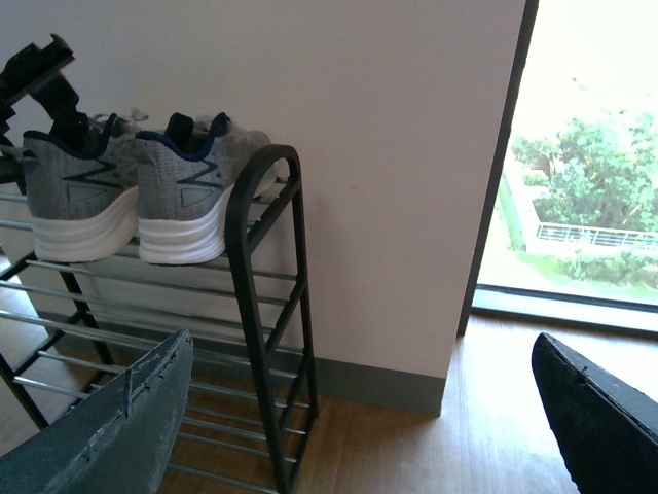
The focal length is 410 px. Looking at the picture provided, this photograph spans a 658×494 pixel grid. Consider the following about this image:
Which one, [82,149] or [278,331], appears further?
[278,331]

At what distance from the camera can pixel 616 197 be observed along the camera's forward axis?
99.4 centimetres

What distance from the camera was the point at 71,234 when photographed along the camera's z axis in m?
0.366

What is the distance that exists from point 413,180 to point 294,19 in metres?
0.247

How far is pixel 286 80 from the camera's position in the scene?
51.2cm

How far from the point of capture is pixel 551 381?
9.1 centimetres

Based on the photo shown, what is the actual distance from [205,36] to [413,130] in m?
0.284

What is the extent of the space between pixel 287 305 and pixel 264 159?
24.9 centimetres

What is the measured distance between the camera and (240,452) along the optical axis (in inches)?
30.32

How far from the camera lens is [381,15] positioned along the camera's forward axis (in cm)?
45.6

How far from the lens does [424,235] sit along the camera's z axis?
1.960 feet

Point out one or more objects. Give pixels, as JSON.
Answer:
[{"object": "rack", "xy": [262, 310]}, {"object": "bright glass door", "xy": [586, 185]}]

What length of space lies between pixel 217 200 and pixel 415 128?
276mm

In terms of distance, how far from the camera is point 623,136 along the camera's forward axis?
90.9 centimetres

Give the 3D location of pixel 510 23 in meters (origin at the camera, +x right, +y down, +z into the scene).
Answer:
(0.195, -0.246, 0.436)

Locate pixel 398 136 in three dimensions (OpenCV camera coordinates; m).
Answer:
(0.089, -0.148, 0.526)

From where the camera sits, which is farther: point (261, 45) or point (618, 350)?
point (618, 350)

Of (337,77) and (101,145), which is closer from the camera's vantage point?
(101,145)
